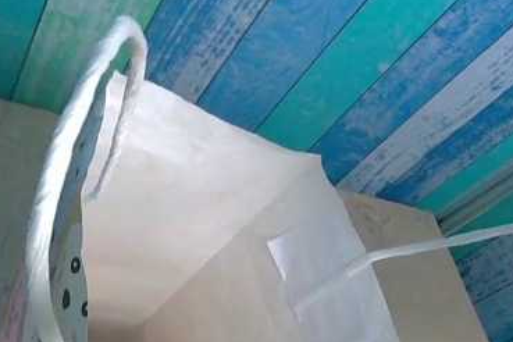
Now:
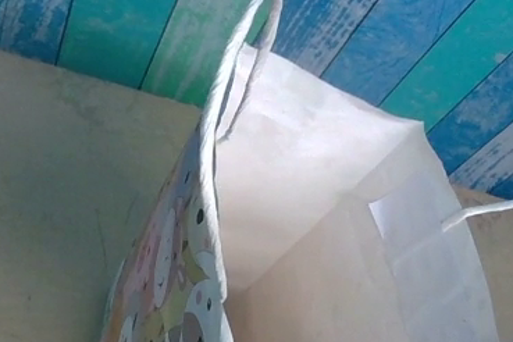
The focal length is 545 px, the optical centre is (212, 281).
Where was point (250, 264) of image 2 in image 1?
[141, 300]
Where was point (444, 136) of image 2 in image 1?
[334, 144]
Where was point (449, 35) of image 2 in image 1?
[335, 44]
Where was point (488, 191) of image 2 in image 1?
[377, 194]
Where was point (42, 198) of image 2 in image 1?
out of view
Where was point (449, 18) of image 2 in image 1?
[335, 28]
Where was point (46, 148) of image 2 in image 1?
out of view
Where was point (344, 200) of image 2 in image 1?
[240, 235]
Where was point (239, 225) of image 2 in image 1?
[127, 264]
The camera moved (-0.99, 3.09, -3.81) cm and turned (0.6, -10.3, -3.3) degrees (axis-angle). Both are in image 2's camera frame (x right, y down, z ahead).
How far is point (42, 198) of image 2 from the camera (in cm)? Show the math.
Match in image 1: out of view, so can't triangulate
Depth ≈ 48.6 cm
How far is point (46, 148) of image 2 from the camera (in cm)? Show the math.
Match in image 1: out of view, so can't triangulate
Depth ≈ 51.3 cm
